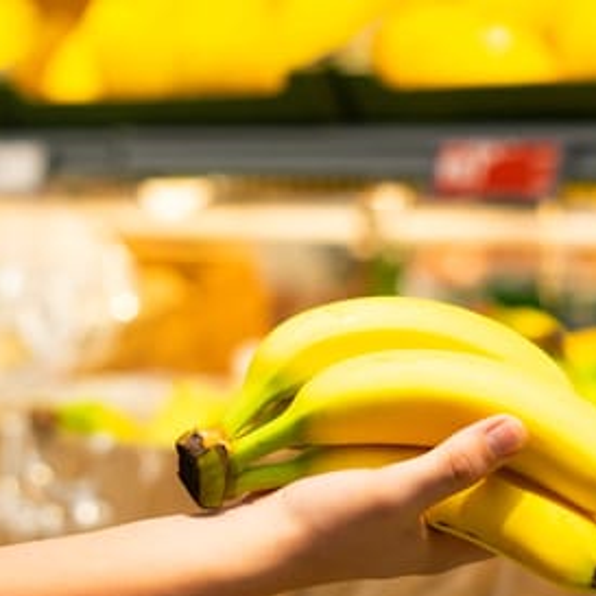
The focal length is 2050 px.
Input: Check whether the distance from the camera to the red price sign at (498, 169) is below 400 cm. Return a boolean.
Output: true
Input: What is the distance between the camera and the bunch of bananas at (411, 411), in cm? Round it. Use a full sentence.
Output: The camera sees the bunch of bananas at (411, 411) at a depth of 94 cm.
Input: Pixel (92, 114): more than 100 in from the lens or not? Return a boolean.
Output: false
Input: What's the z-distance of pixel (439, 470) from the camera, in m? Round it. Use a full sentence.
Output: Pixel (439, 470) is at a depth of 0.87 m.
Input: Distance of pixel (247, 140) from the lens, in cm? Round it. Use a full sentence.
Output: The estimated depth of pixel (247, 140) from the camera is 175 cm.
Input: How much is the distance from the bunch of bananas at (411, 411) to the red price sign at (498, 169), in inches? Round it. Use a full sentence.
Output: Between the bunch of bananas at (411, 411) and the red price sign at (498, 169), the distance is 25 in.
